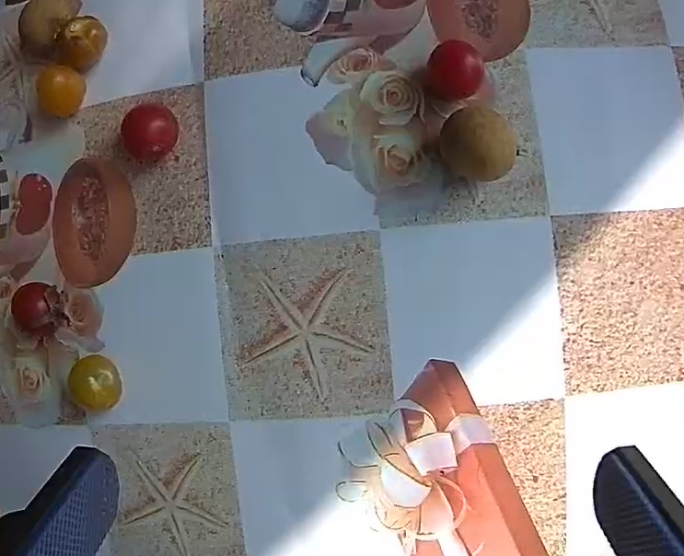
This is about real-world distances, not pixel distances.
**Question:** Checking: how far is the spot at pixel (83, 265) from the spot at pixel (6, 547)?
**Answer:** 6 in

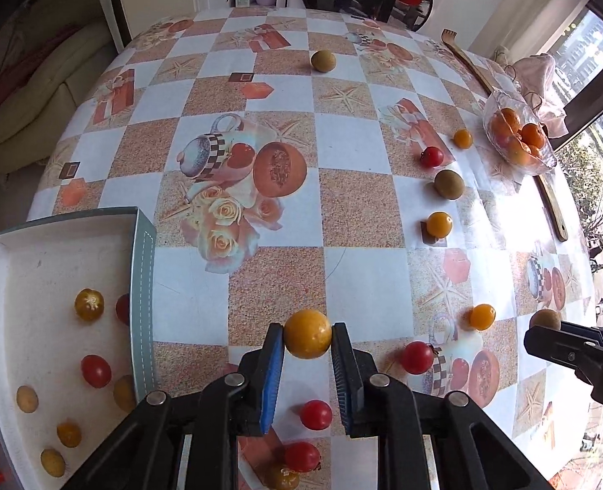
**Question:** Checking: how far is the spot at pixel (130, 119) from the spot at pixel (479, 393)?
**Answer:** 17 in

